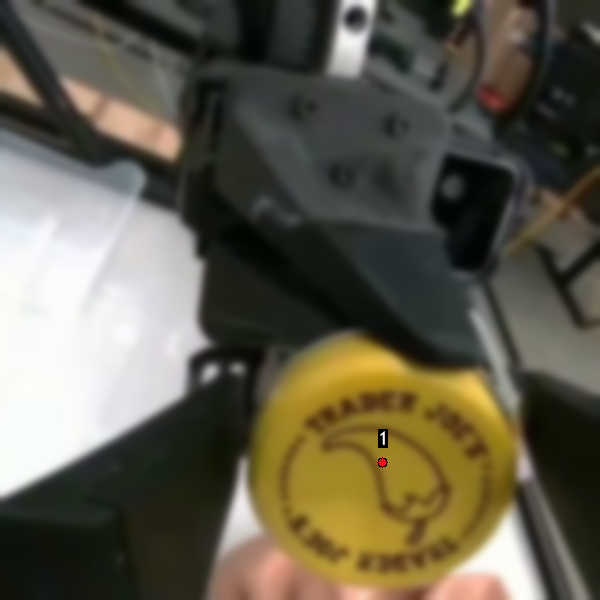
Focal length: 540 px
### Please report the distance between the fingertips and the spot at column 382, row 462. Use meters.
About 0.018 m.

